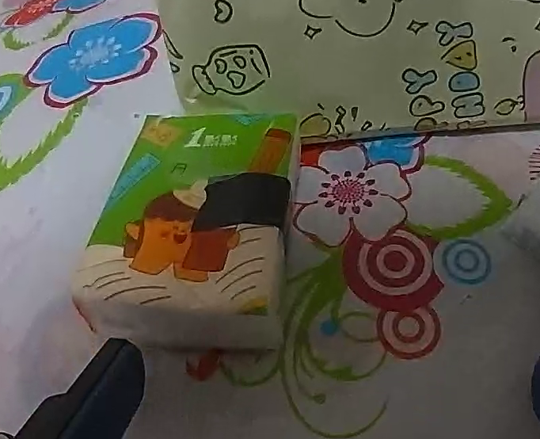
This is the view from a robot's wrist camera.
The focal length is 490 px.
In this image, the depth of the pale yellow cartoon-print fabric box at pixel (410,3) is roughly 12.6 centimetres.
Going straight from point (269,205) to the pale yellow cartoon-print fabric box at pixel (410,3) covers 7.1 centimetres.
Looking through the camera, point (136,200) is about 13.4 centimetres away.
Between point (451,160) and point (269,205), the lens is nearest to point (269,205).
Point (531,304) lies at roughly 12.1 centimetres from the camera.
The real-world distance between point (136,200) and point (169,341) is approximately 4.0 centimetres.
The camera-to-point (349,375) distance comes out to 11.7 centimetres.
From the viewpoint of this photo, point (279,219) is 12.4 centimetres away.
